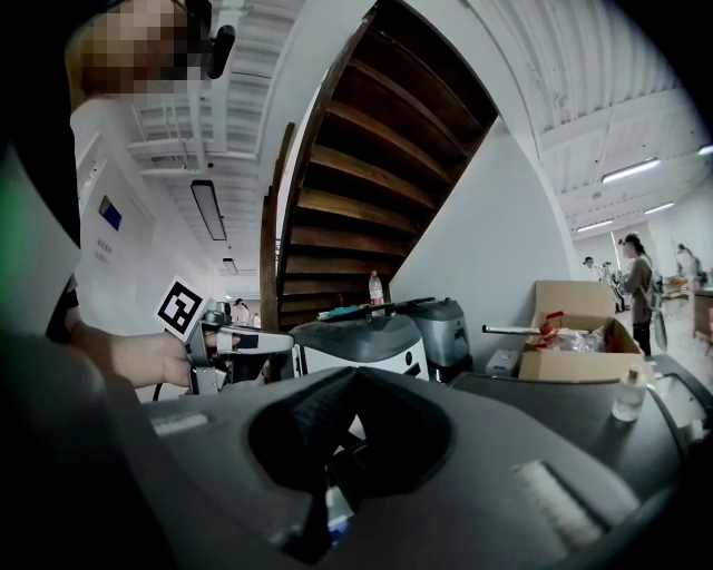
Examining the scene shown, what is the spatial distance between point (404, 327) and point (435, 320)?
480mm

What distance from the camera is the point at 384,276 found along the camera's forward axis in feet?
6.52

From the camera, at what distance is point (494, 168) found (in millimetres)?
1014

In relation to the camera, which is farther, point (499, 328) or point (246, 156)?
point (246, 156)

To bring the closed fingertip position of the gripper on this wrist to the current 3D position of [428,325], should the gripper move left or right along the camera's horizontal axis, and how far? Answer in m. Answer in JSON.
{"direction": "right", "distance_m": 0.464}

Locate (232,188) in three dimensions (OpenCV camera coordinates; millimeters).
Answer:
(-1475, -1137, 1570)

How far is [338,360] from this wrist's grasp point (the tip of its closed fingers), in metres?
0.44

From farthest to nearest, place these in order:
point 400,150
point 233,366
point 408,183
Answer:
point 408,183 > point 400,150 > point 233,366

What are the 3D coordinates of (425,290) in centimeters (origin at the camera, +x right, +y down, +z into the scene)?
(70.8, 6.0, 166.8)

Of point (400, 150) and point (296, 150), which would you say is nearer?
point (400, 150)

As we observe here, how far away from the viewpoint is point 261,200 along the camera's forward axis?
75.83 inches

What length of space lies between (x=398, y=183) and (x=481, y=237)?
827mm

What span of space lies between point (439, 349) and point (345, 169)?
1.27 m

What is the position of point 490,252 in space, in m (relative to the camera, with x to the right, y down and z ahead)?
(1.095, -0.262, 1.150)

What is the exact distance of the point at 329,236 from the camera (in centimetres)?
131.7

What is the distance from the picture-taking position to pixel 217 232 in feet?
6.02

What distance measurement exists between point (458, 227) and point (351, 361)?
4.848 feet

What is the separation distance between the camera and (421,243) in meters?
1.67

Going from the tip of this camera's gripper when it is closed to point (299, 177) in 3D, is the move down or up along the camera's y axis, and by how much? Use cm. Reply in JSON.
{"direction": "up", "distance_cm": 66.2}

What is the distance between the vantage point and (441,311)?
40.75 inches

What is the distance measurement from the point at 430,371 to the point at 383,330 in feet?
2.29

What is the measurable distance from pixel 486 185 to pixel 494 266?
27.63 inches

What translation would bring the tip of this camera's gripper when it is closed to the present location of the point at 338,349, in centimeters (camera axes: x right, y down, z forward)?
(-5.2, 15.5, 41.0)

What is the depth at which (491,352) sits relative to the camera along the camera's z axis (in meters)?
1.13

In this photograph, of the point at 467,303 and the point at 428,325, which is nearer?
the point at 428,325

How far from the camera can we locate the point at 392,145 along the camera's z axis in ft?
2.96

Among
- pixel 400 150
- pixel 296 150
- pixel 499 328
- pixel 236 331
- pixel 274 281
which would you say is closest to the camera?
pixel 236 331
